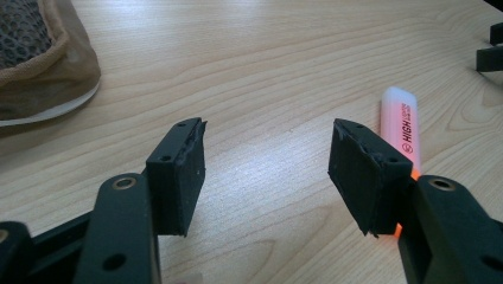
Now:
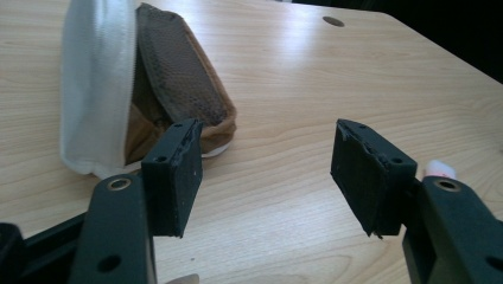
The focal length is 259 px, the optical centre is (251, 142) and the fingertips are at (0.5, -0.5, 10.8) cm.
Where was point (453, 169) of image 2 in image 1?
[414, 96]
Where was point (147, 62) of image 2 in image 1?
out of view
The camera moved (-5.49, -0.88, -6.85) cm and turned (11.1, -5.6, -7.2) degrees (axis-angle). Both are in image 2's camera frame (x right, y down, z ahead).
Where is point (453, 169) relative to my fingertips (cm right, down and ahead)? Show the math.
Match in image 1: (414, 96)
Lens distortion: small
With the camera's turn undone = (414, 96) rotated by (-11.1, 5.6, 7.2) degrees = (452, 169)
Disparity in x = 452 - 453 = -1 px, too small to triangulate
Depth: about 25.9 cm
Right of the camera: about 20.5 cm
Down from the camera: about 2.8 cm
From the fingertips = (right, down, depth) - fingertips = (20.5, 2.8, 25.9) - (0.5, -0.5, 10.8) = (20.0, 3.3, 15.1) cm
Between the fingers? no
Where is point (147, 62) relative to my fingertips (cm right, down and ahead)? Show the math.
Match in image 1: out of view, so can't triangulate
Depth: about 18.6 cm
Right of the camera = (x - centre x) * depth / focal length = (147 - 251) * 18.6 / 259 = -7.5 cm
Down from the camera = (y - centre y) * depth / focal length = (62 - 142) * 18.6 / 259 = -5.7 cm
From the fingertips = (right, down, depth) - fingertips = (-7.5, -5.7, 18.6) - (0.5, -0.5, 10.8) = (-8.0, -5.2, 7.8) cm
Between the fingers? no
